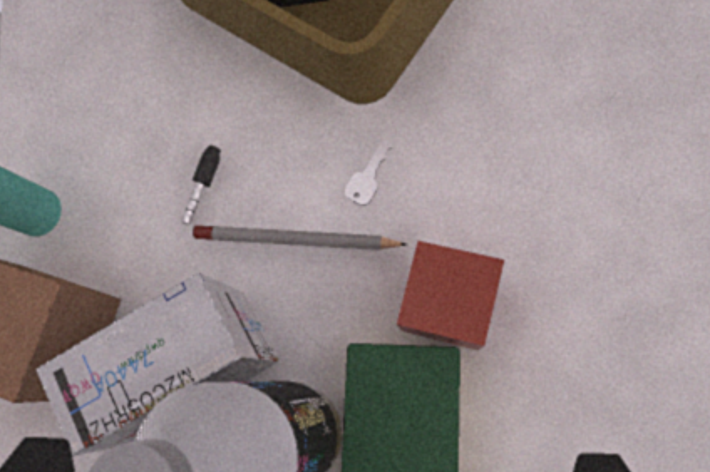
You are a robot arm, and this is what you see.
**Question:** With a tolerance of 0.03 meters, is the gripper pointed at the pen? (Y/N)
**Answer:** N

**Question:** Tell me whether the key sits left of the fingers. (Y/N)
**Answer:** N

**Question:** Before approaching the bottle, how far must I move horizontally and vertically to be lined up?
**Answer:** 0.042 meters left, 0.061 meters down

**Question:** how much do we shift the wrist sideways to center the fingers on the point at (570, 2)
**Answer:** 0.154 meters right

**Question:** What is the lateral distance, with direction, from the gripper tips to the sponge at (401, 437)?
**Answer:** 0.034 meters right

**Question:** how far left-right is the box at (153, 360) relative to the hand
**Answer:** 0.098 meters left

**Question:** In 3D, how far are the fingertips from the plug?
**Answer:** approximately 0.305 meters

